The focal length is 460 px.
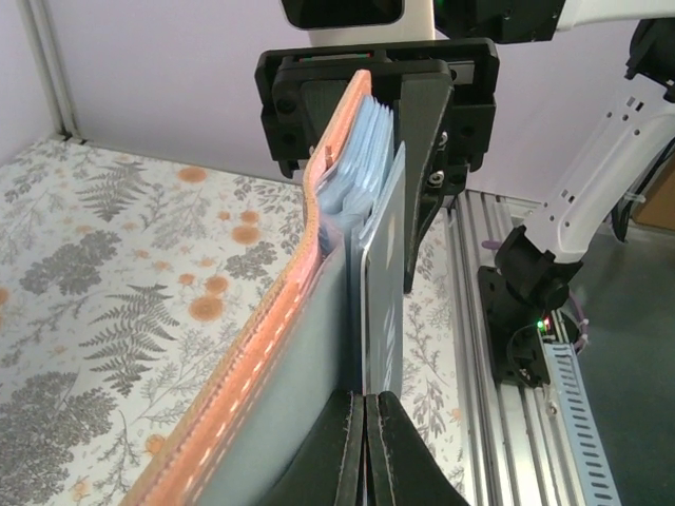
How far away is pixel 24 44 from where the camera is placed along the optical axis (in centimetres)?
72.4

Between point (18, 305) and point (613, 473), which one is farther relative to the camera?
point (18, 305)

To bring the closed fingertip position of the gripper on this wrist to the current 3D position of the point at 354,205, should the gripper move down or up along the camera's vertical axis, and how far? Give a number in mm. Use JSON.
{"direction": "up", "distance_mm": 44}

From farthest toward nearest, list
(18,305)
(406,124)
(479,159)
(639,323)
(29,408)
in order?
(639,323), (18,305), (29,408), (479,159), (406,124)

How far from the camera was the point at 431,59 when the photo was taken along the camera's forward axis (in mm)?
189

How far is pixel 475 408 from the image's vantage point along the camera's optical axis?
52.0 cm

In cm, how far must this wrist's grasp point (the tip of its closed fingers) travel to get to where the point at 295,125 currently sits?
13.9

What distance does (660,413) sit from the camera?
0.541 m

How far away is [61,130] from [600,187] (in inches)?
34.31

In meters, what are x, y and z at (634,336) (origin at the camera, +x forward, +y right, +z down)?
(0.629, 0.424, 0.120)

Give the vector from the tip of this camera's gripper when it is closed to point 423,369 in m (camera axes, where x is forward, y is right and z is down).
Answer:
(0.456, 0.099, 0.107)

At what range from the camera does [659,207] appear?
80.1 centimetres

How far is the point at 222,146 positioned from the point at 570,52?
600 millimetres

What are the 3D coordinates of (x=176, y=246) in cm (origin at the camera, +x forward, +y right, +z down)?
(64.6, -22.3, -1.0)

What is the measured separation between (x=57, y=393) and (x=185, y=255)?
0.227 metres

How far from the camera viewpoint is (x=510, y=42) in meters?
0.257

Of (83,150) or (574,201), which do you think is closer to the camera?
(574,201)

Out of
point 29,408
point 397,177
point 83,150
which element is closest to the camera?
point 397,177

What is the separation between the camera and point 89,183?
71.8 cm

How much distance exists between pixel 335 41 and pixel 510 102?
629 millimetres

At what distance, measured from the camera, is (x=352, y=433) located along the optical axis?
0.250ft

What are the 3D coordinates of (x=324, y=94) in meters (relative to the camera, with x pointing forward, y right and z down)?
(0.178, -0.005, -0.062)

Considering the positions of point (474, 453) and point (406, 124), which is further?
point (474, 453)

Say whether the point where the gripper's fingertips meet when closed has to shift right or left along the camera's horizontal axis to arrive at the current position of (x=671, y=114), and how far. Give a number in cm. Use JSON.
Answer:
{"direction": "right", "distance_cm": 28.8}

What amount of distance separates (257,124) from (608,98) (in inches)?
23.01

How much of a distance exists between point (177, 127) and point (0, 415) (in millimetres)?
542

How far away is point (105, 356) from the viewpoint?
0.508 m
